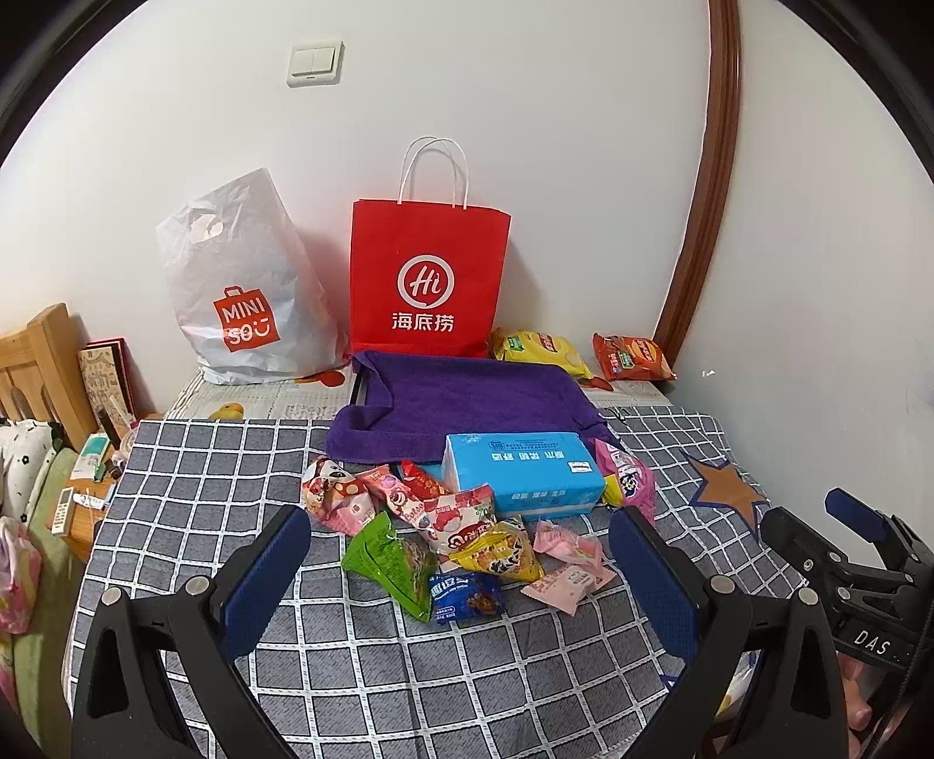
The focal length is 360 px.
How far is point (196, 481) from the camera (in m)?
0.322
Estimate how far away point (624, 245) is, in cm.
63.5
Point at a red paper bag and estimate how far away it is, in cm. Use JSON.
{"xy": [426, 264], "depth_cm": 49.9}
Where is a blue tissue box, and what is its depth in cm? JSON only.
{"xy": [540, 475], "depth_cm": 34.0}
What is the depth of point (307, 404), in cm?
47.8
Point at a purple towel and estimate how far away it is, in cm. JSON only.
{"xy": [420, 399], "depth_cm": 52.2}
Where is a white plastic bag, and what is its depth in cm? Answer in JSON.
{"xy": [244, 288], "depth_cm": 40.9}
